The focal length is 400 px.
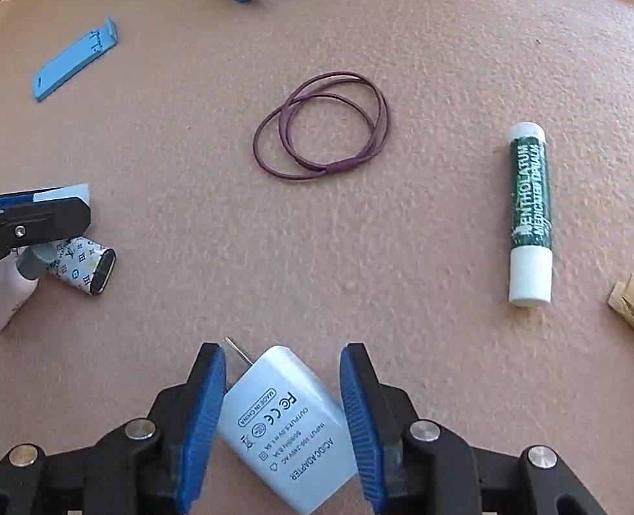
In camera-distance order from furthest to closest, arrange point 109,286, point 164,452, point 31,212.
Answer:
point 109,286
point 31,212
point 164,452

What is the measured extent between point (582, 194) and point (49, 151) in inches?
11.28

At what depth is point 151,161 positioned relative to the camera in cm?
18.0

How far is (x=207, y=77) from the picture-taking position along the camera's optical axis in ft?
0.626

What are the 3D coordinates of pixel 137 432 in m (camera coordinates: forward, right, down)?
(0.069, -0.035, 0.036)

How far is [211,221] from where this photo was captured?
16.3 centimetres

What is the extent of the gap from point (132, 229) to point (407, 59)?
0.154 m

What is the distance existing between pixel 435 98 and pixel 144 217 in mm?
143

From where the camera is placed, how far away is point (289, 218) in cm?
15.7

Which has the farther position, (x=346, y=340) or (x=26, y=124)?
(x=26, y=124)

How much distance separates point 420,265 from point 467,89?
0.087 meters

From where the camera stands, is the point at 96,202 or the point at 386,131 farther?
the point at 96,202

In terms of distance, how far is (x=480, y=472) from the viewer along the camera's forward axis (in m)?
0.067

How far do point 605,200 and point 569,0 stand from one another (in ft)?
0.457

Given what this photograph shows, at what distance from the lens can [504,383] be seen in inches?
4.87

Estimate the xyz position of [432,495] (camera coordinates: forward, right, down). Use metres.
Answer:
(0.059, 0.021, 0.041)

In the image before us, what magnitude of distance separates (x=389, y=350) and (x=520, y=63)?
14.9 cm

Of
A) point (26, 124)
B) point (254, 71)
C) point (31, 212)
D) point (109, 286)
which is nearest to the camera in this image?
point (31, 212)

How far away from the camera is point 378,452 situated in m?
0.072

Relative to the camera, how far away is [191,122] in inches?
7.18

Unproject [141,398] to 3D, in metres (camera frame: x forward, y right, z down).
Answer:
(0.145, -0.071, 0.058)

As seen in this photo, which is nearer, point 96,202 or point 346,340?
point 346,340

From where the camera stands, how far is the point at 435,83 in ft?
0.539
